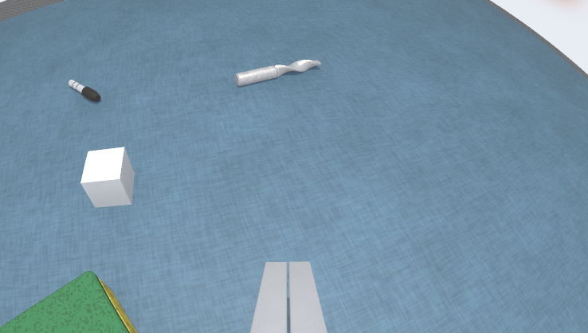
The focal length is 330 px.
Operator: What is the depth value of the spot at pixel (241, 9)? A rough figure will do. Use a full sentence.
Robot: The distance between the lens and the spot at pixel (241, 9) is 39 cm.
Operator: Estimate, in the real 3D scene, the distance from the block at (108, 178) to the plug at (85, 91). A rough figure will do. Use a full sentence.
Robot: A straight line from the block at (108, 178) to the plug at (85, 91) would be 13 cm long.
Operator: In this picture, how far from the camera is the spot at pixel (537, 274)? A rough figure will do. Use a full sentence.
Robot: Looking through the camera, the spot at pixel (537, 274) is about 18 cm away.
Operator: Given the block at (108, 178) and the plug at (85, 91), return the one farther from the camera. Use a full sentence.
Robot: Of the block at (108, 178) and the plug at (85, 91), the more remote from the camera is the plug.
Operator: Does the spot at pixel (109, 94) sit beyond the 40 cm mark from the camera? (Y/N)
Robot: N
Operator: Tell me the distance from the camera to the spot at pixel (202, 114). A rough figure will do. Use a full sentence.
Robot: Relative to the camera, the spot at pixel (202, 114) sits at a depth of 25 cm.
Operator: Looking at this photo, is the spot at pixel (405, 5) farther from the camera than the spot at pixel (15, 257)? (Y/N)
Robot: Y
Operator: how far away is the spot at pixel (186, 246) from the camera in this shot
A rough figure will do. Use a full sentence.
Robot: The picture puts the spot at pixel (186, 246) at a depth of 18 cm.
